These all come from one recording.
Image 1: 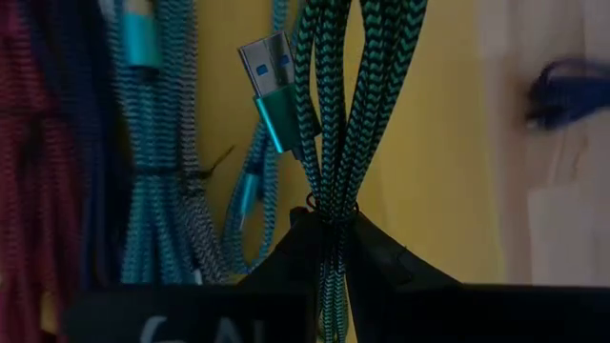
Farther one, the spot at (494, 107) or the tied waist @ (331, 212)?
spot at (494, 107)
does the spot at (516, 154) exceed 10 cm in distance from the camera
Yes
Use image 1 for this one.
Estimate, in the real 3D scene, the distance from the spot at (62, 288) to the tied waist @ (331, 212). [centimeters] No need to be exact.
13
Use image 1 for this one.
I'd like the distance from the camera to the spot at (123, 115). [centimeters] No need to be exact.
12
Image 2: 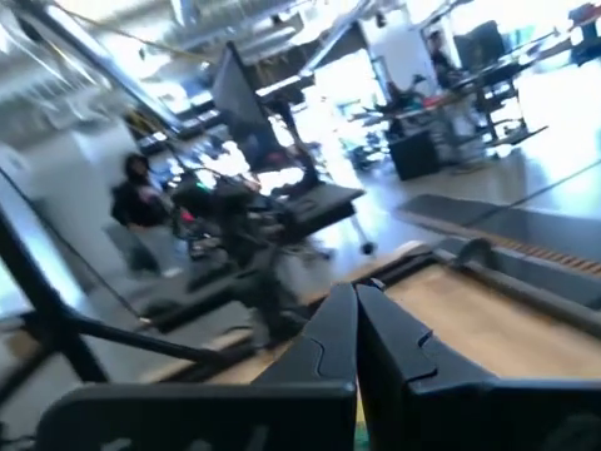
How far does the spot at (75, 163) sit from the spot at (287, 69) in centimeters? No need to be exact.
294
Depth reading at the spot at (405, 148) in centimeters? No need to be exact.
517
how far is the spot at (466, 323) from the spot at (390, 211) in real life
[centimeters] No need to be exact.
384
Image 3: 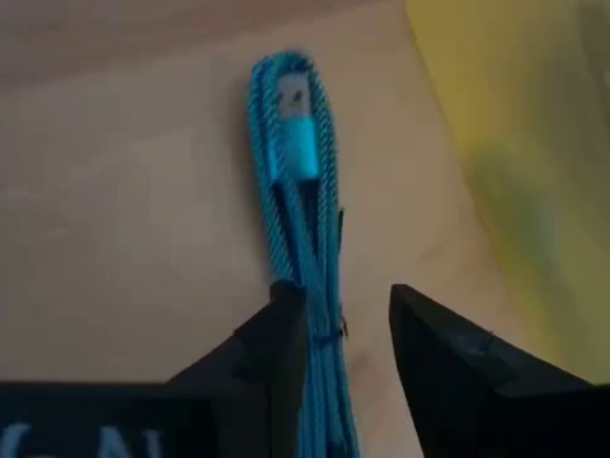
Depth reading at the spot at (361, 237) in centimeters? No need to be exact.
15
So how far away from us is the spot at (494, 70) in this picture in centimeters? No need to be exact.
19
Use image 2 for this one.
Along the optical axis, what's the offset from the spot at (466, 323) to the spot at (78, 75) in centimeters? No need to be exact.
388
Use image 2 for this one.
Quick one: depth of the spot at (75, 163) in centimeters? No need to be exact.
475
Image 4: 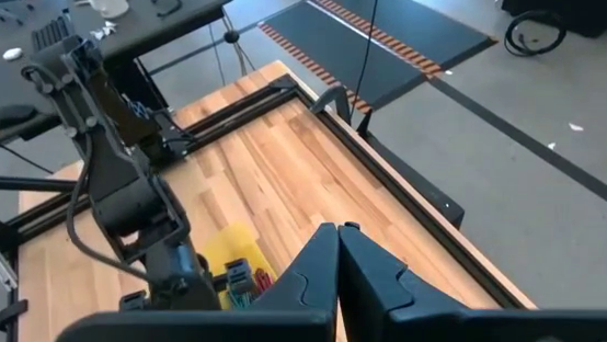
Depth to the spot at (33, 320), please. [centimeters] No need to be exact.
67
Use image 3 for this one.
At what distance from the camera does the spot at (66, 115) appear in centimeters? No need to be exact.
10
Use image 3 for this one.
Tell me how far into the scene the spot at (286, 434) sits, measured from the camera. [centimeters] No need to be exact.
8
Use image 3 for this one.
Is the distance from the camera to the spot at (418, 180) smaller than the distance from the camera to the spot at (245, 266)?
No
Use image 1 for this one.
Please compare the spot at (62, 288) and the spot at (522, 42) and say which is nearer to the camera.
spot at (62, 288)
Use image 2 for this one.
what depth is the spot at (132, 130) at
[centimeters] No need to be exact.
494
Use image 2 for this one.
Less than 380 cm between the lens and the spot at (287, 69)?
No
